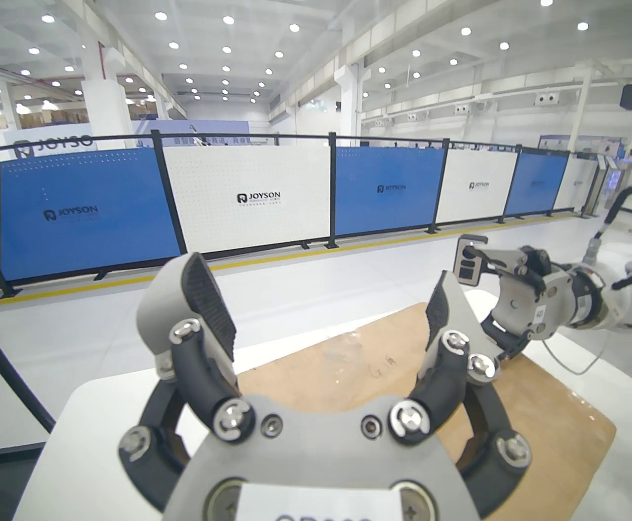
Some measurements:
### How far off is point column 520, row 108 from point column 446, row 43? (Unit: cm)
About 247.1 cm.

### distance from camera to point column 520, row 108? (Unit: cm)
Approximately 511.5 cm.

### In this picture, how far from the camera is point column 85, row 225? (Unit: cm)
I'd estimate 183.4 cm.

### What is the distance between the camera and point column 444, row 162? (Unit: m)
Somewhere near 2.899 m.

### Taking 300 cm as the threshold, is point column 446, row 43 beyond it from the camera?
yep

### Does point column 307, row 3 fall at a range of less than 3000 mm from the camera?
nope

